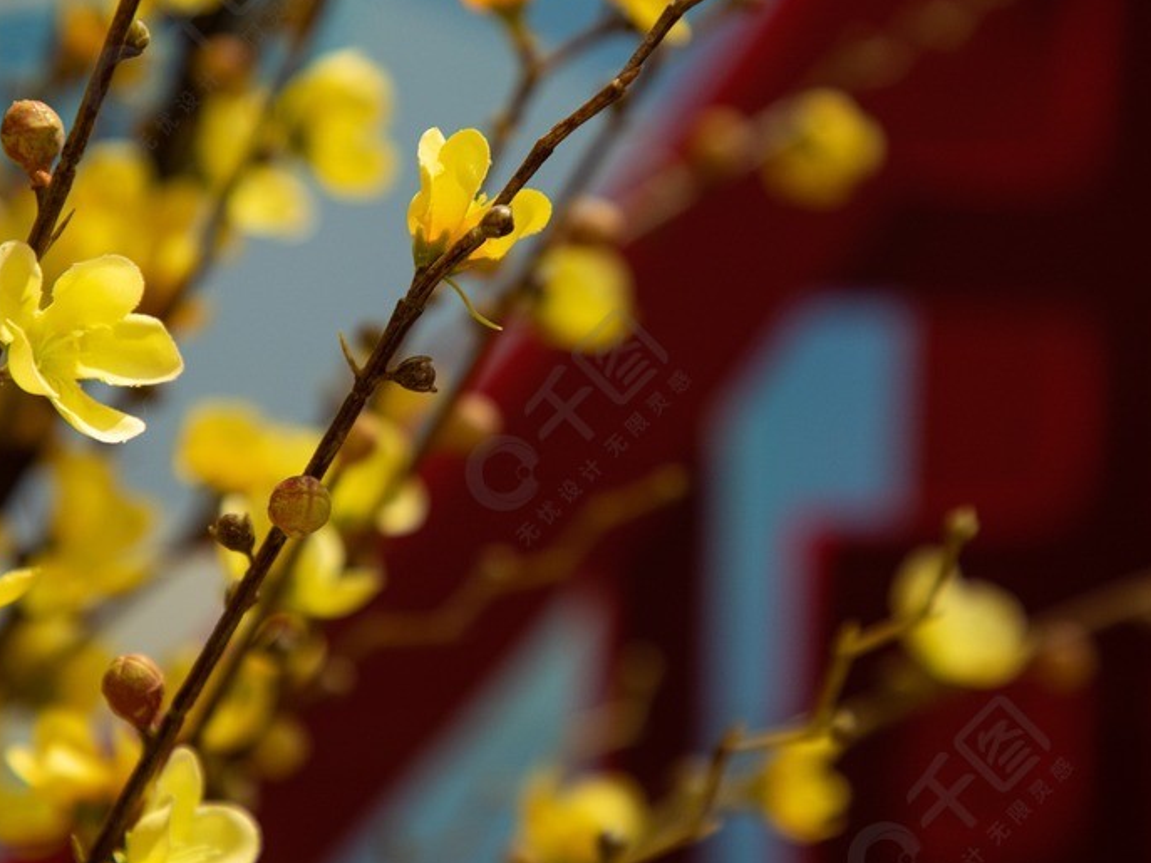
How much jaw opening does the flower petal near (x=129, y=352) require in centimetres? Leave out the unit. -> 0.9
